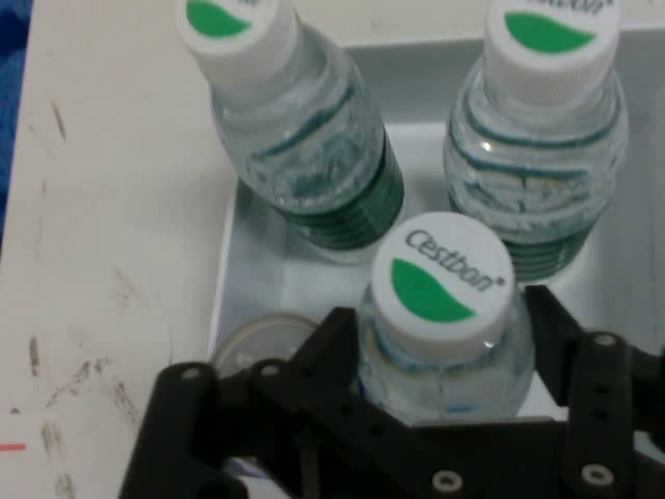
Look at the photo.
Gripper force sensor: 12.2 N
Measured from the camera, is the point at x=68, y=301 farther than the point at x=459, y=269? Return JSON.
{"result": true}

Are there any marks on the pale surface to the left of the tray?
Yes, it has scattered dark scuffs and smudges.

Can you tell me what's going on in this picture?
A black gripper is positioned around one of several clear plastic bottles standing in a light-coloured tray on a scuffed pale surface.

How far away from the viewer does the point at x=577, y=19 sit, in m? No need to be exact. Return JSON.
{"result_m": 0.15}

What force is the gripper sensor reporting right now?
The gripper force sensor reads 12.2 N.

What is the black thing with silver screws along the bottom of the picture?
A robot gripper

